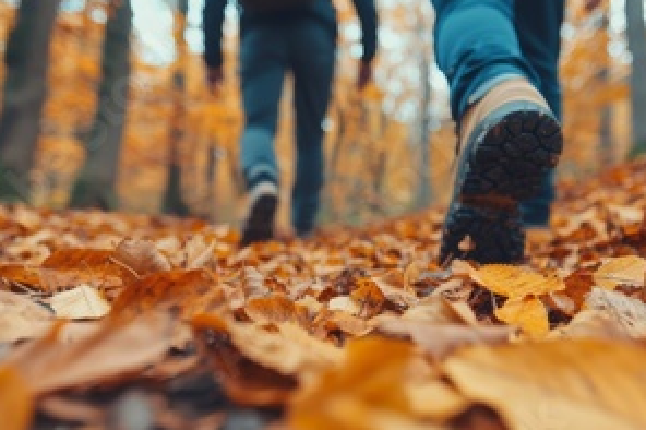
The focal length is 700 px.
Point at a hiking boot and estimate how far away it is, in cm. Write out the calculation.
Pixel: (498, 173)
Endpoints: (472, 258), (527, 81)
Apparent span = √((527 - 472)² + (258 - 81)²) = 185 px
Actual span ≈ 27.0 cm
Depth = focal length × actual span / apparent span = 700 × 27.0 / 185 = 102.2 cm
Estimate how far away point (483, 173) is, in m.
1.033
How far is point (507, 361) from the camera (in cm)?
58.6
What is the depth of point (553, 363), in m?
0.578
